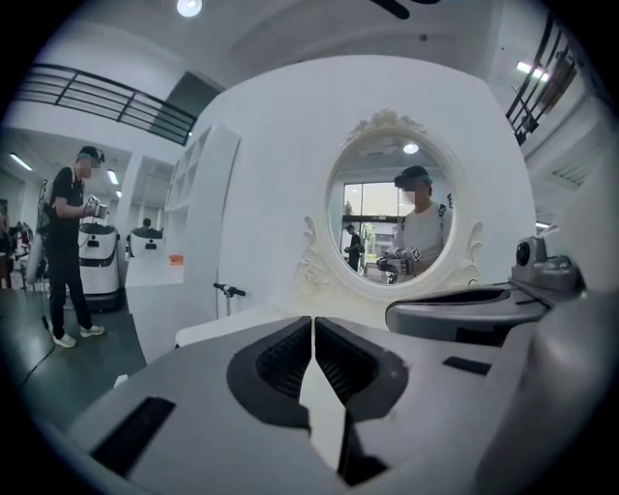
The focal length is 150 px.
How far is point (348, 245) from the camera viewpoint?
0.544 metres

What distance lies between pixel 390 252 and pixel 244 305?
2.681ft

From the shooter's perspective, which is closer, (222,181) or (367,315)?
(367,315)

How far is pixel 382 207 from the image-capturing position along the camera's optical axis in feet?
1.635

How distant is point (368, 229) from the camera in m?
0.518

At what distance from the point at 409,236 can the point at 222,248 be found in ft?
3.547

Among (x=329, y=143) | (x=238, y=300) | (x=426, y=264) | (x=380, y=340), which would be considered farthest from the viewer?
(x=238, y=300)

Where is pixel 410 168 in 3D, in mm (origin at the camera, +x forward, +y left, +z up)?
(441, -361, 280)

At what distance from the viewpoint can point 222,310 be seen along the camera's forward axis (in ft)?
2.981

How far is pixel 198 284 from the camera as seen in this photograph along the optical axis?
2.697ft

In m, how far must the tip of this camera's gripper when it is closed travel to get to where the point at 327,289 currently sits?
0.439

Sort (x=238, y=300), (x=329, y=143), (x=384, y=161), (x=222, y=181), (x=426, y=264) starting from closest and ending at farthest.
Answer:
(x=426, y=264) → (x=384, y=161) → (x=329, y=143) → (x=238, y=300) → (x=222, y=181)

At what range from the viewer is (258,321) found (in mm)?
495

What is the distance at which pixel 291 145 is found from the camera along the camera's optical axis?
688 millimetres

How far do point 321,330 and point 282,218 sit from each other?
62.8 cm

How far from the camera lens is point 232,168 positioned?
966 mm

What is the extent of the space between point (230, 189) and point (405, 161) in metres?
1.068

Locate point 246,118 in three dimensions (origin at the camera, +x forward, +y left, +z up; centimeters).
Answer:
(98.9, 58.8, 112.7)

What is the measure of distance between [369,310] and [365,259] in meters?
0.181

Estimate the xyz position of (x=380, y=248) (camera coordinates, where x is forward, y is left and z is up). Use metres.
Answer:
(0.494, -0.245, -0.015)

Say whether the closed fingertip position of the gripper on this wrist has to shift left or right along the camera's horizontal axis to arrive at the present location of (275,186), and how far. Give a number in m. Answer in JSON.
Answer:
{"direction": "left", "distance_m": 0.202}

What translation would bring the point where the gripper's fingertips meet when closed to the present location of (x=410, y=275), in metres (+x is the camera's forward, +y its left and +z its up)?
(0.318, -0.320, -0.048)

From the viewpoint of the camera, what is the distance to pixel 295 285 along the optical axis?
589 mm

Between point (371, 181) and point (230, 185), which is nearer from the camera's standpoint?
point (371, 181)

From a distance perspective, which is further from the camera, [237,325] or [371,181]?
[371,181]

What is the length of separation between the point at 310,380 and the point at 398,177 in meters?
0.677

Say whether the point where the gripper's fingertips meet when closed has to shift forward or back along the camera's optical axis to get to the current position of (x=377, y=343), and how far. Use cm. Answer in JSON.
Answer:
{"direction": "back", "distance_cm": 4.9}
